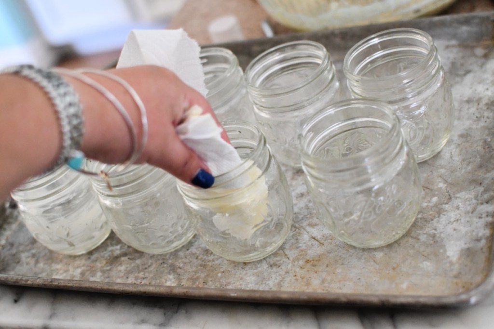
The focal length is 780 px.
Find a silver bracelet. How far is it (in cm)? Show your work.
Pixel: (79, 155)
Endpoints: (90, 78), (111, 188)
Span in the image = sqrt((111 - 90)^2 + (188 - 78)^2) = 112 px
Physical span ≈ 6.8 cm
Depth = focal length * physical span / span in the image = 780 * 6.8 / 112 = 47.4 cm
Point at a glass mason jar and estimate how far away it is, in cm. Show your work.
Pixel: (360, 173)
Endpoints: (339, 102), (384, 244)
Span in the image = sqrt((384 - 339)^2 + (244 - 102)^2) = 149 px
Physical span ≈ 10.2 cm
Depth = focal length * physical span / span in the image = 780 * 10.2 / 149 = 53.4 cm
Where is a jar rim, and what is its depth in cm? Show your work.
Pixel: (360, 155)
Endpoints: (301, 147), (398, 120)
Span in the image = sqrt((398 - 301)^2 + (147 - 120)^2) = 101 px
Physical span ≈ 7.0 cm
Depth = focal length * physical span / span in the image = 780 * 7.0 / 101 = 54.1 cm
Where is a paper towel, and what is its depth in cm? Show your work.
Pixel: (165, 54)
Endpoints: (126, 40), (201, 68)
Span in the image = sqrt((201 - 126)^2 + (68 - 40)^2) = 80 px
Physical span ≈ 5.5 cm
Depth = focal length * physical span / span in the image = 780 * 5.5 / 80 = 53.6 cm
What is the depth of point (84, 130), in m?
0.459
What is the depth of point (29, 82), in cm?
45.7
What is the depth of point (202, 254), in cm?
60.5
